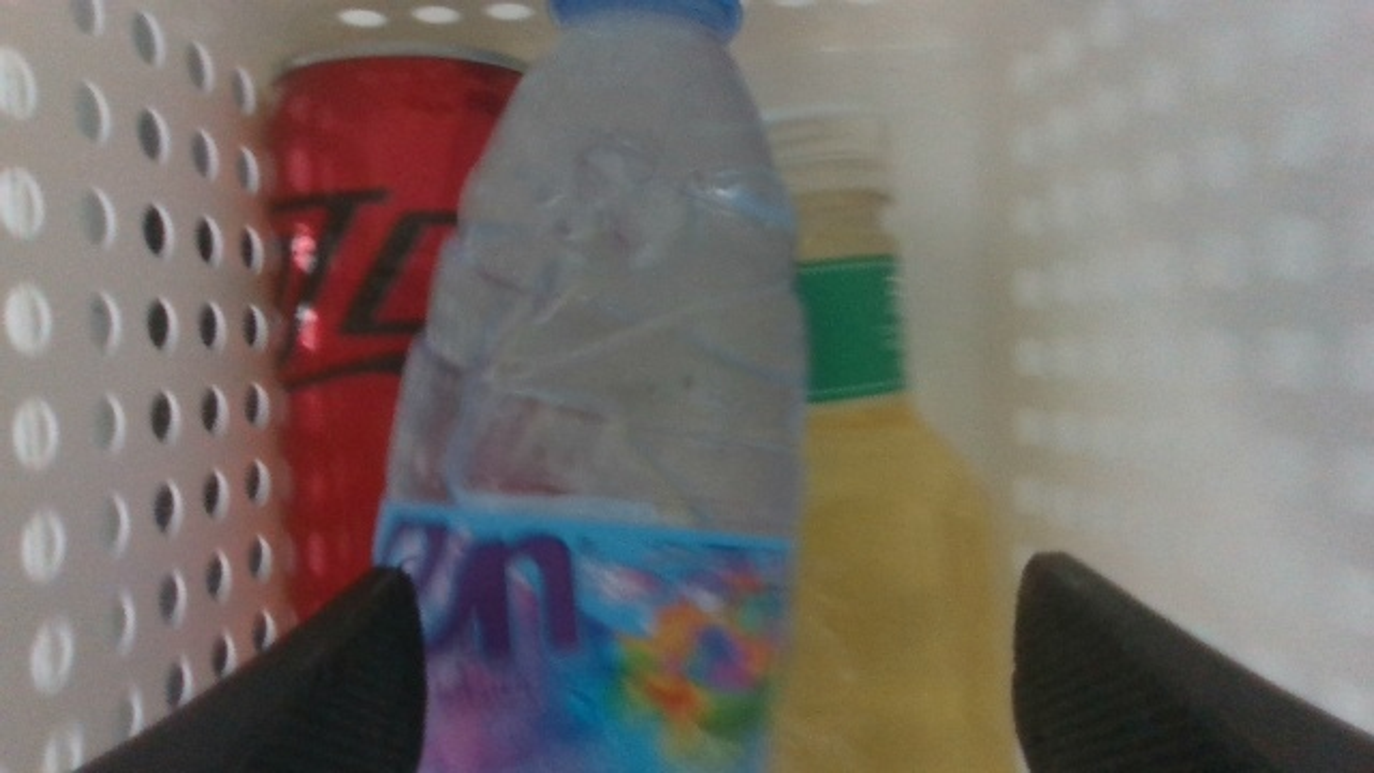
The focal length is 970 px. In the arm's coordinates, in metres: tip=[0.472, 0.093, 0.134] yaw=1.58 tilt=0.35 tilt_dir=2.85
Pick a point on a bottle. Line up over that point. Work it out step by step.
Bottle: pixel (589, 524)
Going straight down, the gripper lands at: (685, 561)
Gap right in the picture: about -0.016 m
Gap up in the picture: about 0.007 m
Picture right, in the arm's axes = (cos(yaw), sin(yaw)) = (cos(1.58), sin(1.58)) = (-0.009, 1.000)
Picture up, in the arm's axes = (-sin(yaw), cos(yaw)) = (-1.000, -0.009)
Move = gap right * picture right + gap up * picture up = -0.016 * (-0.009, 1.000) + 0.007 * (-1.000, -0.009) = (-0.007, -0.016) m
Target = tip + move = (0.472, 0.093) + (-0.007, -0.016) = (0.465, 0.077) m
Distance to move = sqrt((-0.007)^2 + (-0.016)^2) = 0.017 m
Lined up to begin with (within 0.02 m)? 0.017 < 0.02, so yes
